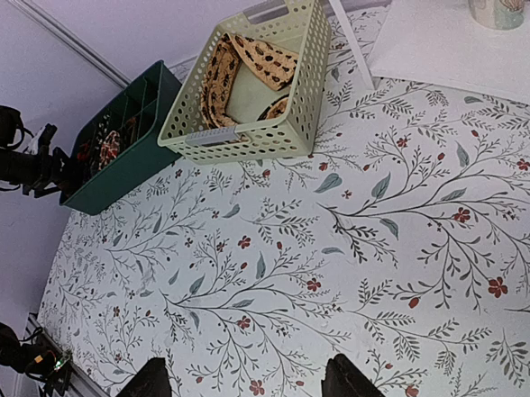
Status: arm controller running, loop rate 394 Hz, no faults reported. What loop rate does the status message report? 394 Hz
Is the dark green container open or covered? It is open at the top.
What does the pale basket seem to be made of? It seems to be made of plastic.
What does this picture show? A surface with a floral pattern holds a pale basket with patterned brownish items in it, a dark green container with dividers and a flat white object, with dark gripper parts at the edges of the view.
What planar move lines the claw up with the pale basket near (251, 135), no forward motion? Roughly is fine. Right by 1cm; up by 2cm
